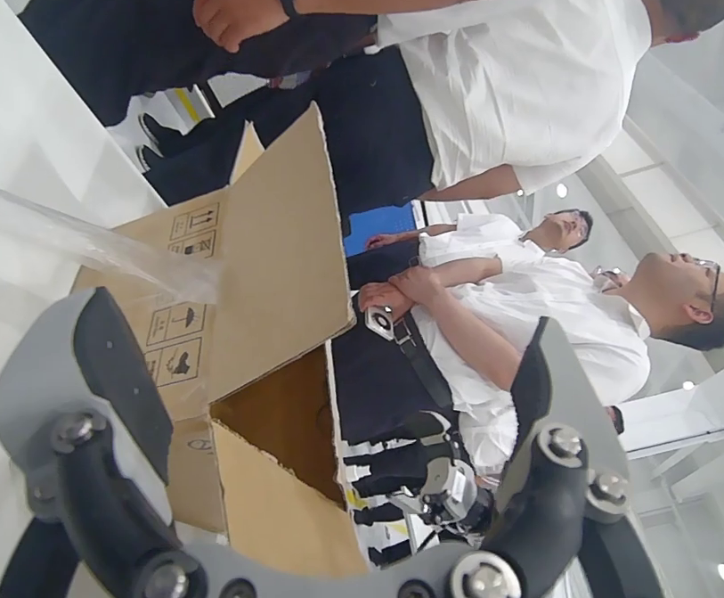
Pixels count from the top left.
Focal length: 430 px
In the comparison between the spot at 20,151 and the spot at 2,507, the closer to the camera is the spot at 2,507.
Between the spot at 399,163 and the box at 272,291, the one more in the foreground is the box at 272,291.
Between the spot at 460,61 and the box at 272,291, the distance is 74 cm.
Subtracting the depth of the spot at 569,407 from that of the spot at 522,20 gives 69 cm.
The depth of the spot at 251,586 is 6 cm.
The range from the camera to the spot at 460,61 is 81 cm.
